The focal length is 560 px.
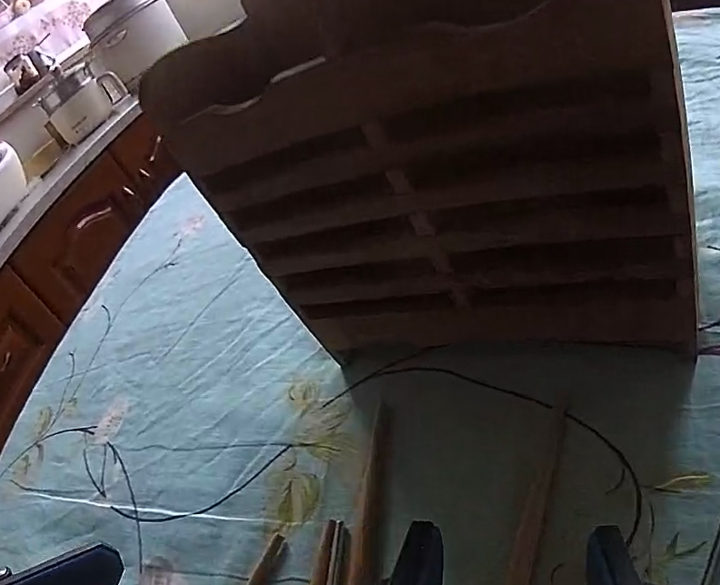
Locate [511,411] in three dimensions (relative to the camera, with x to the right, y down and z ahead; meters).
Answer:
(0.044, 0.035, 0.157)

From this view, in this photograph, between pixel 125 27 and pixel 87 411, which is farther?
pixel 125 27

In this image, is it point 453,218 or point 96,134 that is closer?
point 453,218

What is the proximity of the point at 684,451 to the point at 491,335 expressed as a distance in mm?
68

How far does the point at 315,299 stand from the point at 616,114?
0.371ft

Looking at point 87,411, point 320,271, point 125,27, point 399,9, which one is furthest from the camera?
point 125,27

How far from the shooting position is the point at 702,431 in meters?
0.121

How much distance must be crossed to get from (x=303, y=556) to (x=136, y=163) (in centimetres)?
116.7

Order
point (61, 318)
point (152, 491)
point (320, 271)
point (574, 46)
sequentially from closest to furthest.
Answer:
point (574, 46) < point (320, 271) < point (152, 491) < point (61, 318)

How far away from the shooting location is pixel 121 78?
1.356 meters

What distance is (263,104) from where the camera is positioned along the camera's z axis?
0.442 feet

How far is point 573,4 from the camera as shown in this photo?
0.090 meters

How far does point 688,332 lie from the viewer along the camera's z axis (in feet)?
0.440

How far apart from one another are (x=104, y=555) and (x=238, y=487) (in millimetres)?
62

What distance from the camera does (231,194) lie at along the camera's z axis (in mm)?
163

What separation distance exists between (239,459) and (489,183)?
0.138 meters

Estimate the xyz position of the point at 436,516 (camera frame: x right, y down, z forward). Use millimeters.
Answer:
(20, 61, 145)

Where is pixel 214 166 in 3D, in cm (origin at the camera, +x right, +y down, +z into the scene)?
(-4.3, -3.7, 15.6)

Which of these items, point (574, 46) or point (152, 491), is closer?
point (574, 46)

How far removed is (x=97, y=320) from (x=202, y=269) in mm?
119

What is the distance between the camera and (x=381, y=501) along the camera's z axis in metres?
0.157

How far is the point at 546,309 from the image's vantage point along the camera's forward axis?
0.151 metres

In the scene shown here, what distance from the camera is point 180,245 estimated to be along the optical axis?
398mm
